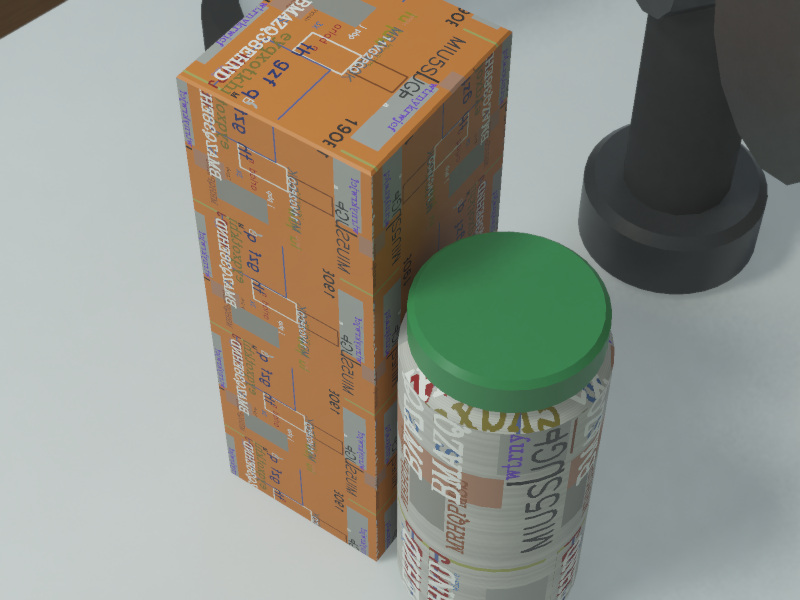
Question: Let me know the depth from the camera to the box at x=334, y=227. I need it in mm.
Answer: 461 mm

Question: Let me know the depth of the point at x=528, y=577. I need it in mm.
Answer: 539 mm

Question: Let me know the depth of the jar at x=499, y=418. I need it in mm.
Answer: 471 mm

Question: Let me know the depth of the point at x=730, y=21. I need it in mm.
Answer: 386 mm

